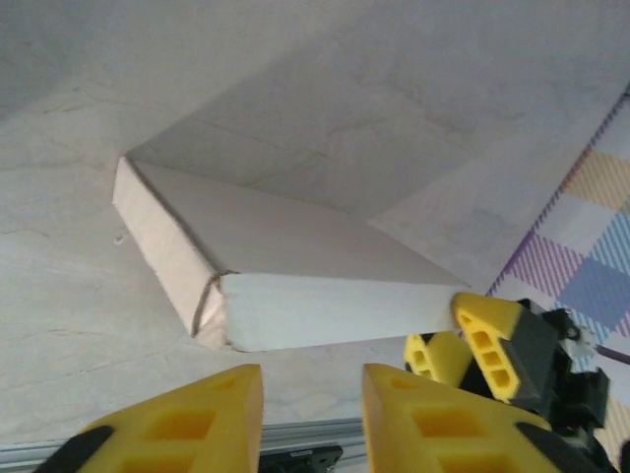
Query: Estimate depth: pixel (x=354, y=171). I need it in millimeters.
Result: About 335 mm
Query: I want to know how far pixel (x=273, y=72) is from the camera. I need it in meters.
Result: About 0.249 m
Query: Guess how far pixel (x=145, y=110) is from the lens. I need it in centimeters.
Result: About 21.5 cm
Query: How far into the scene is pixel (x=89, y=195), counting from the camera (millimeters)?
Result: About 217 mm
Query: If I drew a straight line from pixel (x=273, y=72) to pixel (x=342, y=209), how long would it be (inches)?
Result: About 5.4 in
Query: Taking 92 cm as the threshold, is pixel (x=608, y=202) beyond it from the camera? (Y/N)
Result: N
